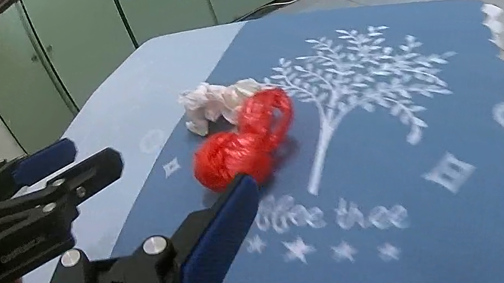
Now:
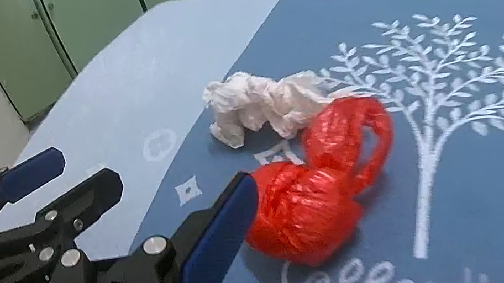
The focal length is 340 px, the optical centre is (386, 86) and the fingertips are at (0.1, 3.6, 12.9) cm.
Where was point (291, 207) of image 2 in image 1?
[224, 156]
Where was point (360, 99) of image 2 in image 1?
[271, 90]
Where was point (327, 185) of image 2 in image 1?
[247, 142]
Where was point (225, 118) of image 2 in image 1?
[195, 115]
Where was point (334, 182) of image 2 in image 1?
[252, 141]
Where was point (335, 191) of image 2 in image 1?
[253, 146]
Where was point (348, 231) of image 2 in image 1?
[263, 174]
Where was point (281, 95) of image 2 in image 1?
[229, 96]
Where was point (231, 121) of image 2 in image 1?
[199, 117]
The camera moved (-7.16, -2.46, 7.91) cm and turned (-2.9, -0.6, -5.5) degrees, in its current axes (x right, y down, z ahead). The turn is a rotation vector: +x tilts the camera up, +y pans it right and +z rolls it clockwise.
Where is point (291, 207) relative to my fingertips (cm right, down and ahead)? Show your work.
Match in image 1: (224, 156)
Lens distortion: large, but it has little effect on this depth
Corrected for the turn = (224, 156) rotated by (2.9, 0.6, 5.5) degrees = (225, 123)
Shift in y = 123 − 207 = -84 px
Pixels from centre = 123 − 86 = 37 px
Depth = (focal length × move down − pixels from centre × move ahead) ÷ shift = (340 × (-2.46) − 37 × 7.91) ÷ (-84) = (-836.4 − 292.67) ÷ (-84) = -1129.07 ÷ (-84) = 13.4 cm
Right of the camera ≈ -4.1 cm
Down from the camera ≈ 5.2 cm
Offset = (right, down, depth) − fingertips = (-4.1, 5.2, 13.4) − (0.1, 3.6, 12.9) = (-4.2, 1.6, 0.5) cm
Between the fingers? maybe
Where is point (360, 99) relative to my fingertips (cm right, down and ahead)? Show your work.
Match in image 1: (271, 90)
Lens distortion: too large to triangulate
Depth by eye ≈ 17.2 cm
Right of the camera = (x − centre x) × depth ÷ focal length = (360 − 386) × 17.2 ÷ 340 = -1.3 cm
Down from the camera = (y − centre y) × depth ÷ focal length = (99 − 86) × 17.2 ÷ 340 = 0.7 cm
Offset = (right, down, depth) − fingertips = (-1.3, 0.7, 17.2) − (0.1, 3.6, 12.9) = (-1.4, -2.9, 4.3) cm
Between the fingers? no
